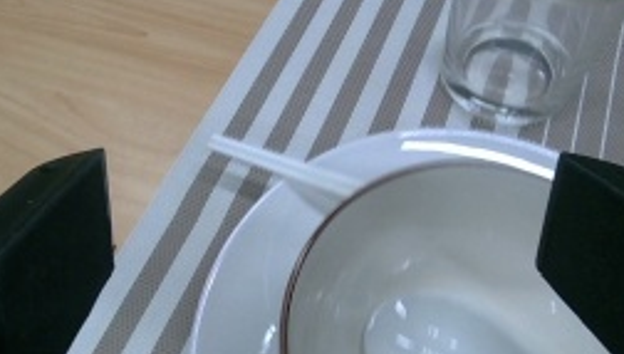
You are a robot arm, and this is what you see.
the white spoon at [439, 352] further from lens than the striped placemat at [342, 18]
No
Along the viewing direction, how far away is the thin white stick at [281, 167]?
~9.3 inches
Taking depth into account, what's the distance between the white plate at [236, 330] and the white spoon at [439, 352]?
~3.0 inches
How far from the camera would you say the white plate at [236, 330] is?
~8.2 inches
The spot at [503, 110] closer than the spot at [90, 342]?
No
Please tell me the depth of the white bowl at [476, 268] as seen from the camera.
~7.7 inches
